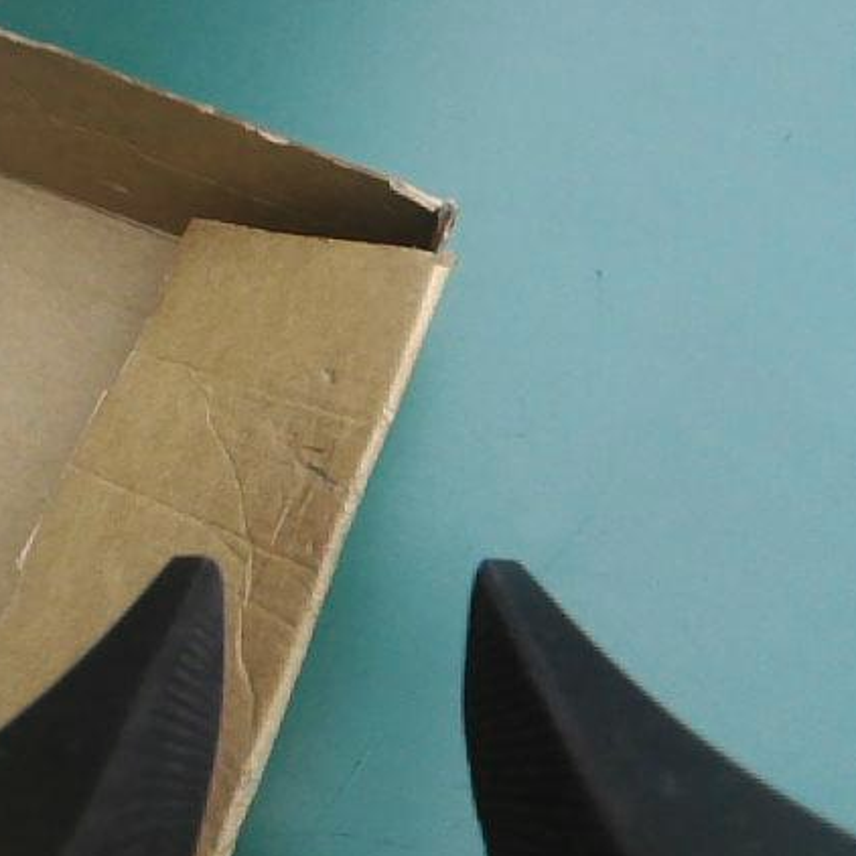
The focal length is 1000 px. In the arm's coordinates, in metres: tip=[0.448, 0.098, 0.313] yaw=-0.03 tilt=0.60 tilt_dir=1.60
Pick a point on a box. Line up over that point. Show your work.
Box: at (43, 331)
Spot straight below the gripper: (354, 619)
Gap right in the picture ≈ -0.113 m
Gap up in the picture ≈ 0.098 m
Picture right, in the arm's axes = (cos(yaw), sin(yaw)) = (cos(-0.03), sin(-0.03)) = (1.000, -0.030)
Picture up, in the arm's axes = (-sin(yaw), cos(yaw)) = (0.030, 1.000)
Move = gap right × picture right + gap up × picture up = -0.113 × (1.000, -0.030) + 0.098 × (0.030, 1.000) = (-0.110, 0.101) m
Goal = tip + move = (0.448, 0.098) + (-0.110, 0.101) = (0.338, 0.199) m
Length of the move = √((-0.110)² + 0.101²) = 0.149 m
Lined up before the move (within 0.02 m)? 0.149 ≥ 0.02, so no
